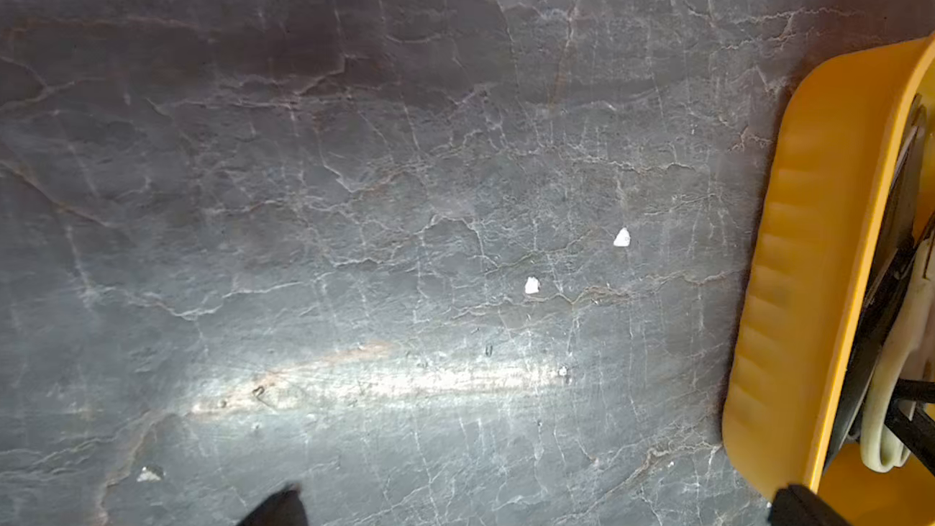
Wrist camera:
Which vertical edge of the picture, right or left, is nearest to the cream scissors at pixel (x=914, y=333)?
right
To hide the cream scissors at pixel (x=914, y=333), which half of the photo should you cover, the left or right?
right
